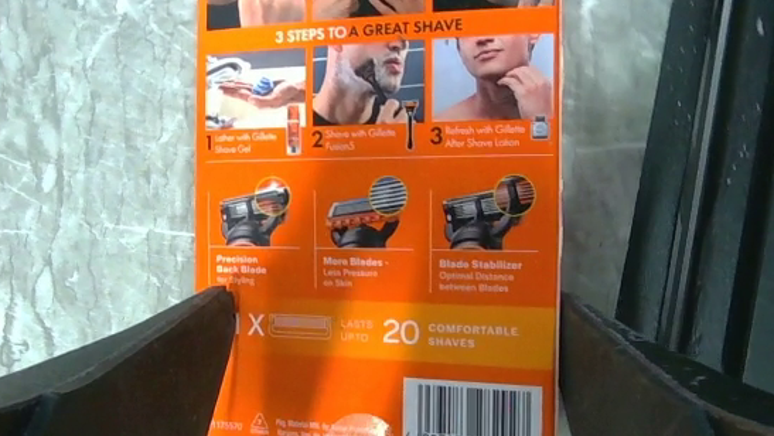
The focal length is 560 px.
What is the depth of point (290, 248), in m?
0.146
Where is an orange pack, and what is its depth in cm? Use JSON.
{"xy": [381, 72], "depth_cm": 14.0}
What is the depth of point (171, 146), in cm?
18.2
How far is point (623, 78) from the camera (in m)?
0.154
